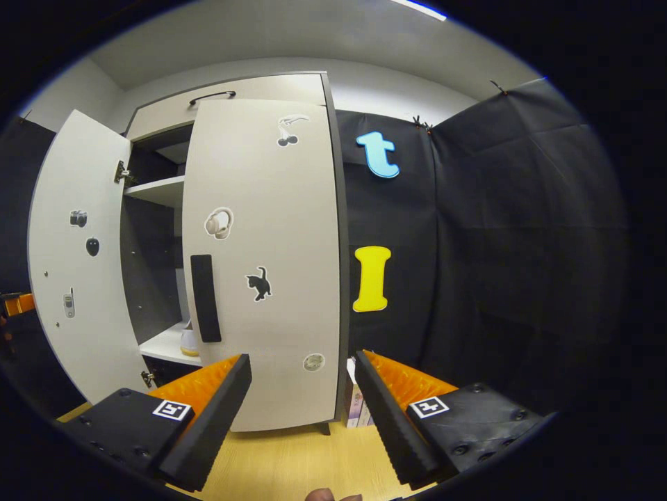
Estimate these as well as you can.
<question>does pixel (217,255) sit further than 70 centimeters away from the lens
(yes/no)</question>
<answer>No</answer>
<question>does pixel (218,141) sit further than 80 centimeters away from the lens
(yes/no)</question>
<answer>No</answer>
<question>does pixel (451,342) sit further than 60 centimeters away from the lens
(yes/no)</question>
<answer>Yes</answer>
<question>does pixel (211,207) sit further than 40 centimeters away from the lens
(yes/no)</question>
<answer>No</answer>
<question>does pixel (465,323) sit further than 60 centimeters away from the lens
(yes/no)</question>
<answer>Yes</answer>
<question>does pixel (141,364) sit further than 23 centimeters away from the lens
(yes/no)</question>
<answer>Yes</answer>
